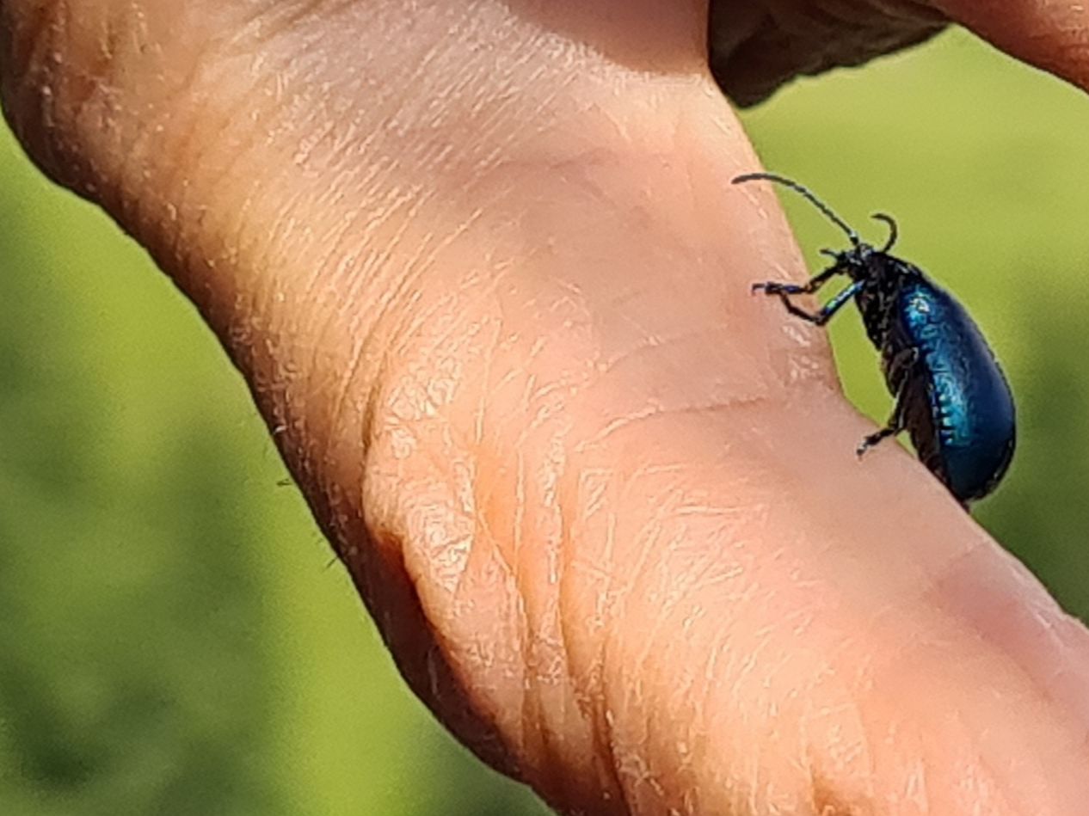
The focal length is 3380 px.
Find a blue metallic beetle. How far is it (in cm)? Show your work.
Pixel: (919, 357)
Edges: (774, 174), (1000, 478)
Apparent size = √((1000 − 774)² + (478 − 174)²) = 379 px
Real size ≈ 1.2 cm
Distance = focal length × real size ÷ apparent size = 3380 × 1.2 ÷ 379 = 10.7 cm
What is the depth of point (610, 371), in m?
0.090
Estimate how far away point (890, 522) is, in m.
0.086
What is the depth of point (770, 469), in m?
0.088
